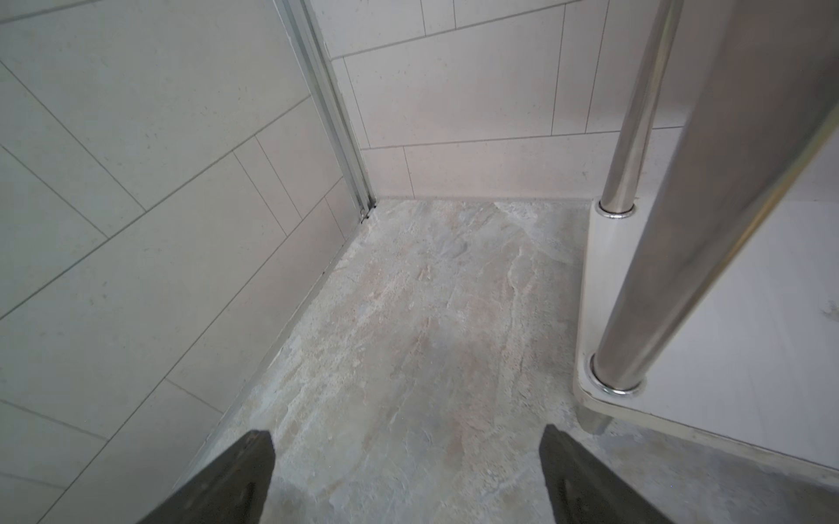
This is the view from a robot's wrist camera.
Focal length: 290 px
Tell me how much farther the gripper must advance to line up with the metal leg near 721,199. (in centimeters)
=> 3.1
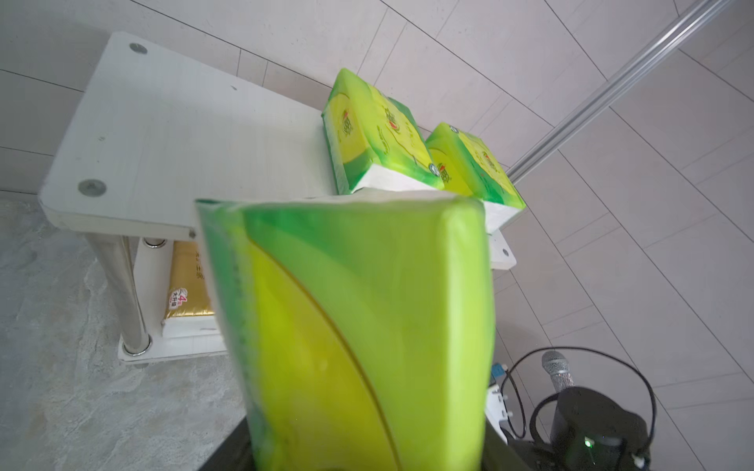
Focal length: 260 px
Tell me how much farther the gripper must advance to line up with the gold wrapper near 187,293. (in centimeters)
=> 21.6
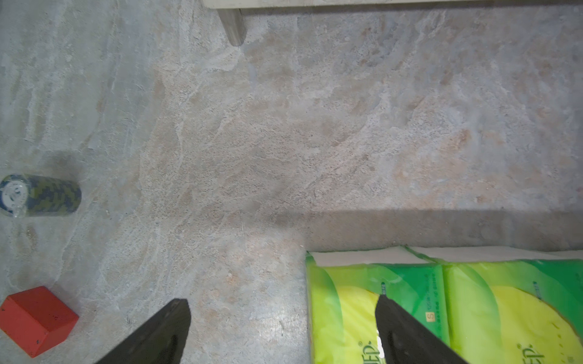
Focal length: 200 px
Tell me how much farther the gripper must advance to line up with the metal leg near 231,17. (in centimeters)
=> 18.7
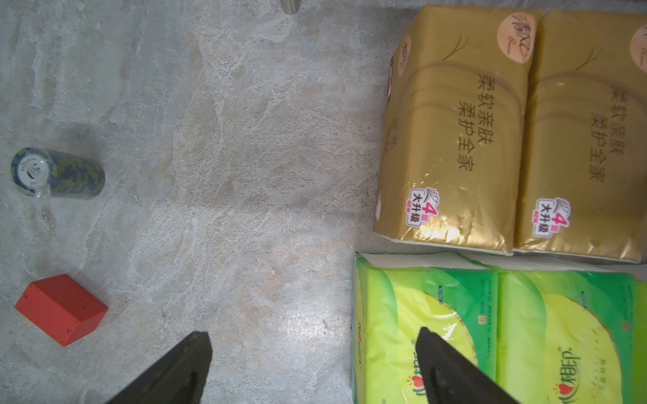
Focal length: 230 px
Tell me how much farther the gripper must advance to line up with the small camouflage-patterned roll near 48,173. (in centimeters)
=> 11.5
